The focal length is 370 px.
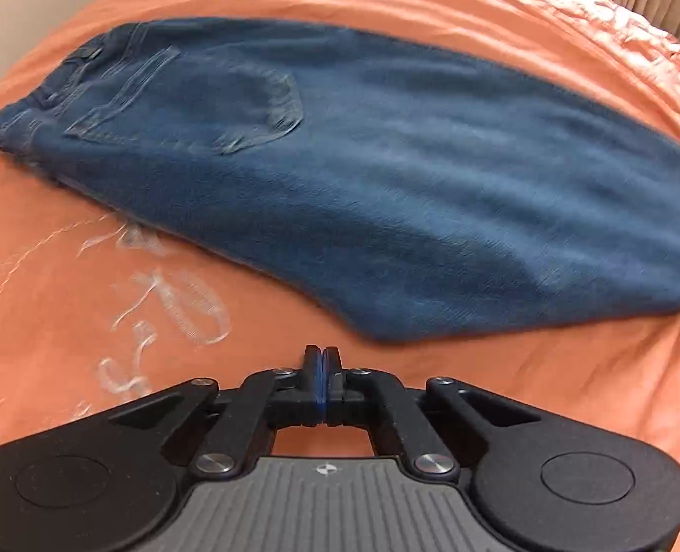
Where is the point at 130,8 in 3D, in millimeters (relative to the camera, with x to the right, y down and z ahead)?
(-288, -373, 356)

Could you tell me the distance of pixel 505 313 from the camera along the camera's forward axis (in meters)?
0.167

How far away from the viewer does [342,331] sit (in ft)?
0.555

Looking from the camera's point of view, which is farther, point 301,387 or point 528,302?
point 528,302

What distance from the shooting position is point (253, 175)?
16.9cm

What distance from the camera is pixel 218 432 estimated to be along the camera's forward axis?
0.232 ft

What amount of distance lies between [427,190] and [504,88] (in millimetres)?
177

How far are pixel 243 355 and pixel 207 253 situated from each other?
5.9cm

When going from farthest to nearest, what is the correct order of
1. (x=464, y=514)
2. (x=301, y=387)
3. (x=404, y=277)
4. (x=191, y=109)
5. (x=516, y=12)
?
(x=516, y=12) → (x=191, y=109) → (x=404, y=277) → (x=301, y=387) → (x=464, y=514)

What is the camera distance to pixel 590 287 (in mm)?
176

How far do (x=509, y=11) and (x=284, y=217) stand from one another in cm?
48.0

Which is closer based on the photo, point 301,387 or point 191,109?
point 301,387

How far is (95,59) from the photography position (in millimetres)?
236

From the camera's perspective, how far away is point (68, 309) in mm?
162

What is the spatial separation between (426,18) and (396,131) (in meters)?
0.242

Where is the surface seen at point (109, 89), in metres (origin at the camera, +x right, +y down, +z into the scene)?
(-0.176, -0.143, 0.218)

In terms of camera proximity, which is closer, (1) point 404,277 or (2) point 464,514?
(2) point 464,514

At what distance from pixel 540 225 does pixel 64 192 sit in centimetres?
31.2

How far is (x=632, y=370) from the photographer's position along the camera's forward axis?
0.160 metres

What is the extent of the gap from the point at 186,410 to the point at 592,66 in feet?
1.815

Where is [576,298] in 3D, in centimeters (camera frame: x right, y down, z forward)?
(12.9, 1.3, 17.3)

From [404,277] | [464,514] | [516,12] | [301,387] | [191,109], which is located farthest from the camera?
[516,12]

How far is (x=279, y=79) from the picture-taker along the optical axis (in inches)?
9.92
